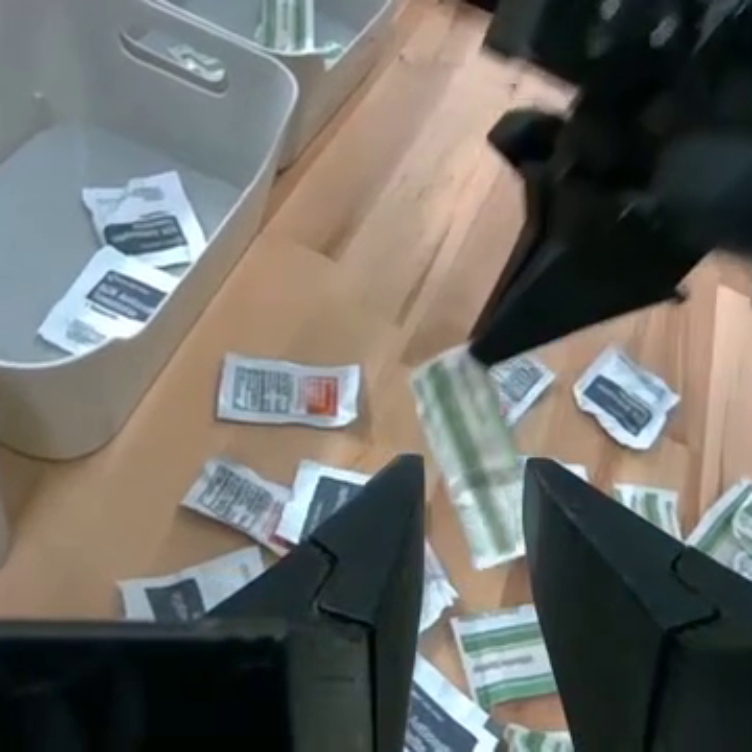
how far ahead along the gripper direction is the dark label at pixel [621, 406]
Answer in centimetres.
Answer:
I'd say 24.0 cm.
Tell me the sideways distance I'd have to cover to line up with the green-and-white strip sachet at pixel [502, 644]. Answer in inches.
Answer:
0.9 in right, more or less.
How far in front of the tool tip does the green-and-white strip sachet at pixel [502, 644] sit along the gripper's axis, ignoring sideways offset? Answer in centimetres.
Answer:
Approximately 12.5 cm.
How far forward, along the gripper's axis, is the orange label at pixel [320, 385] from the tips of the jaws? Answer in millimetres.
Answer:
203 mm from the fingertips.
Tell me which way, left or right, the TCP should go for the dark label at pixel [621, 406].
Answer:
Easy: right.
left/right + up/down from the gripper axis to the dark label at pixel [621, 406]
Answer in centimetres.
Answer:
Move 9.7 cm right and 8.1 cm down.
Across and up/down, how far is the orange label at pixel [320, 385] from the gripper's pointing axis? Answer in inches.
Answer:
Shift 2.3 in left and 2.2 in down.
